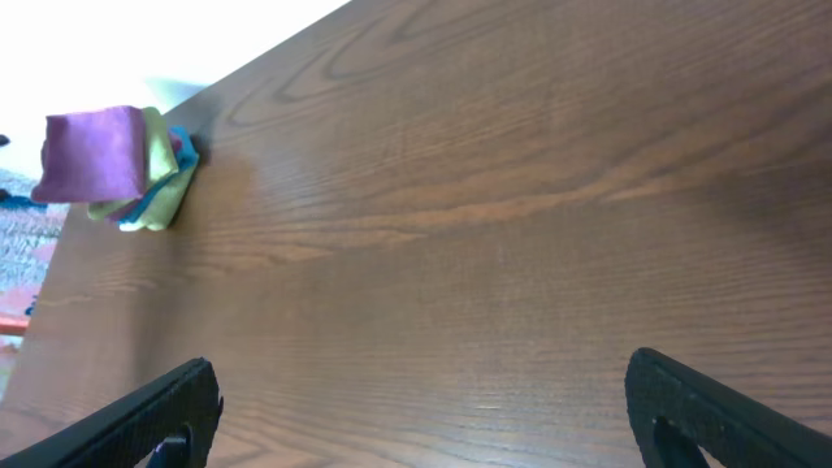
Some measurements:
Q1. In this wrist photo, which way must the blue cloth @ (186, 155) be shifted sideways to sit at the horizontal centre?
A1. right

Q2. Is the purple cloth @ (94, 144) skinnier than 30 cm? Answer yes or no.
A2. yes

